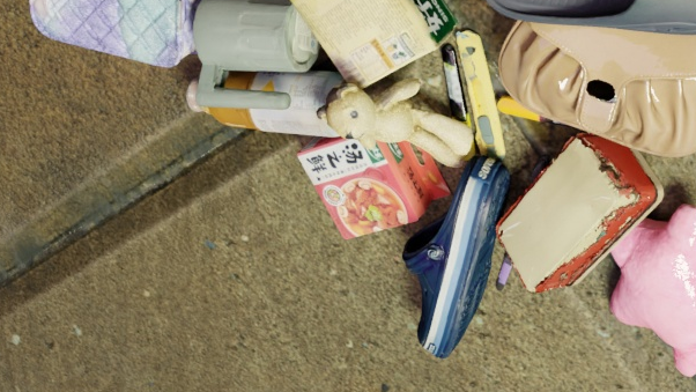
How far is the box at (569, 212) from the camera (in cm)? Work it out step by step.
Edges: (500, 284), (633, 151)
True span ≈ 18.1 cm
Span in pixels = √((633 - 500)² + (284 - 151)²) = 188 px
Focal length ≈ 1060 px
Distance from the camera = focal length · true span / span in pixels = 1060 · 18.1 / 188 = 102.1 cm
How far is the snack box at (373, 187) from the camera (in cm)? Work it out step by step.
Edges: (314, 187), (449, 188)
True span ≈ 14.4 cm
Span in pixels = √((449 - 314)² + (188 - 187)²) = 135 px
Distance from the camera = focal length · true span / span in pixels = 1060 · 14.4 / 135 = 113.1 cm
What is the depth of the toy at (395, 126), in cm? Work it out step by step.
Edges: (318, 112), (473, 153)
True span ≈ 15.8 cm
Span in pixels = √((473 - 318)² + (153 - 112)²) = 160 px
Distance from the camera = focal length · true span / span in pixels = 1060 · 15.8 / 160 = 104.7 cm
